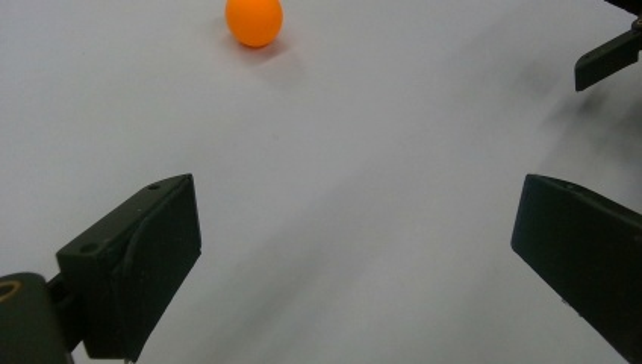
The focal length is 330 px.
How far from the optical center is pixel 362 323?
15.6cm

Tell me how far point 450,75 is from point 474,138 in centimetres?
6.5

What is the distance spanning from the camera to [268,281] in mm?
159

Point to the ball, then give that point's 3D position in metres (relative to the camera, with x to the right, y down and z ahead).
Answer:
[255, 20], at (-0.044, -0.109, 0.220)

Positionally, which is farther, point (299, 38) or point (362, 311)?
point (299, 38)

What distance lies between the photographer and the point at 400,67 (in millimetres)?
258

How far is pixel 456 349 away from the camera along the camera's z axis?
0.155 metres

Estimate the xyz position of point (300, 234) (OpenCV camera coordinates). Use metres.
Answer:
(-0.011, 0.027, 0.174)

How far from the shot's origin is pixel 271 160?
196 millimetres

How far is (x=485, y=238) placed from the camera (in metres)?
0.188

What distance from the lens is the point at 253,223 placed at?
0.570 feet

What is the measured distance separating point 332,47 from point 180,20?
0.388 feet

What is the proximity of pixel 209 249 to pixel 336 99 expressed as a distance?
0.428 ft

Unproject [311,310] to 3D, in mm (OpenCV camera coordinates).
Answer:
(-5, 60, 155)

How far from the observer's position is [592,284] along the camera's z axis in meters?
0.073

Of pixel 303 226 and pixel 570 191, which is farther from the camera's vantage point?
pixel 303 226

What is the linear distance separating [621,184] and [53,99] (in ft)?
1.226

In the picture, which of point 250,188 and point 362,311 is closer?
point 362,311
